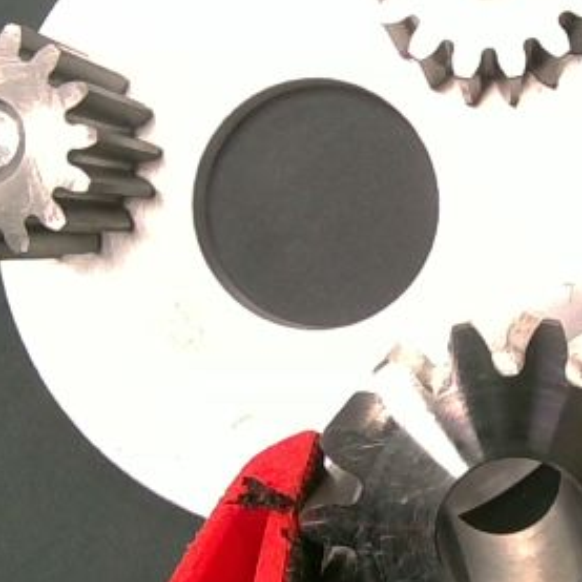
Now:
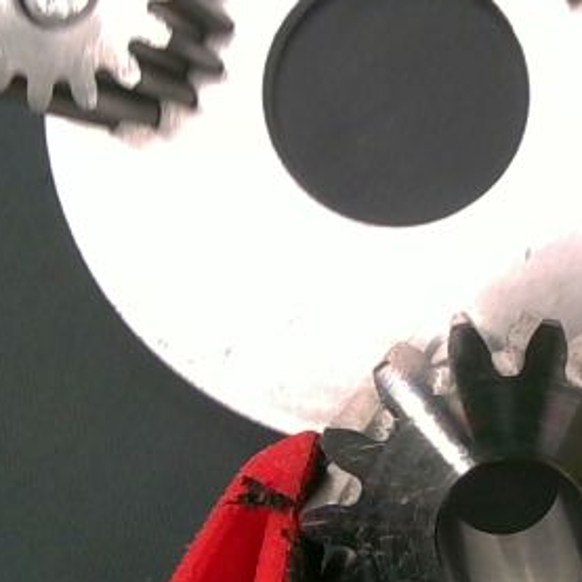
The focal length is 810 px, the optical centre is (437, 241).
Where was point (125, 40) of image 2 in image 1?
[49, 188]
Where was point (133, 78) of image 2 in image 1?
[59, 222]
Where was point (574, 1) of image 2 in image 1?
[473, 101]
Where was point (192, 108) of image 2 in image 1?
[130, 232]
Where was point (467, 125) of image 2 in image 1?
[385, 225]
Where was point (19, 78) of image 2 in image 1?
out of view
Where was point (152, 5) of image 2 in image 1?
[72, 154]
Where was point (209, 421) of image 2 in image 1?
[169, 520]
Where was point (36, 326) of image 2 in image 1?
[6, 441]
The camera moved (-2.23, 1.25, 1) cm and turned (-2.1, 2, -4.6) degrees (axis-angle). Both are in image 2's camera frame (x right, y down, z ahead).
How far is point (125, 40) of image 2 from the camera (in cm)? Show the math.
In image 1: (49, 188)
Lens distortion: small
Corrected for the turn = (49, 188) rotated by (2.1, -2, 4.6) degrees = (19, 124)
Disparity in x = 19 - 125 = -106 px
Pixels from centre = 19 - 437 = -418 px
Depth = (focal length * move right - pixels from centre * move ahead) / disparity = (810 * (-2.23) - (-418) * 1) / (-106) = (-1806.3 - (-418)) / (-106) = -1388.3 / (-106) = 13.1 cm
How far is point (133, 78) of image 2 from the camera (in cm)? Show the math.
In image 1: (59, 222)
Lens distortion: small
Corrected for the turn = (59, 222) rotated by (2.1, -2, 4.6) degrees = (27, 160)
Disparity in x = 27 - 133 = -106 px
Pixels from centre = 27 - 437 = -410 px
Depth = (focal length * move right - pixels from centre * move ahead) / disparity = (810 * (-2.23) - (-410) * 1) / (-106) = (-1806.3 - (-410)) / (-106) = -1396.3 / (-106) = 13.2 cm
